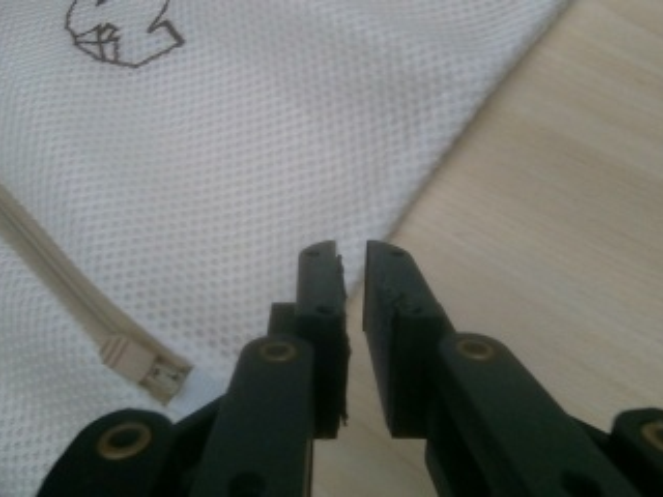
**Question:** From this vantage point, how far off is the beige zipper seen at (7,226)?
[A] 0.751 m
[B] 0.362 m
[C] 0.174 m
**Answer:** [C]

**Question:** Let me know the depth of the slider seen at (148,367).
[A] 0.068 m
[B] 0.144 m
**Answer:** [B]

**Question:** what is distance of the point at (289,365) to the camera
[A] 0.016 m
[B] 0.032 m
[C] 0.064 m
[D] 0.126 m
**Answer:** [C]

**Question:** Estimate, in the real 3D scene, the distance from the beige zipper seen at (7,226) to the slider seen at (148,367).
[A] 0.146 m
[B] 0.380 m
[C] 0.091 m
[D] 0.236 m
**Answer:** [C]

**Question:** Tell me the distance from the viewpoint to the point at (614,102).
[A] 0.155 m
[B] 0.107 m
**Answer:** [A]

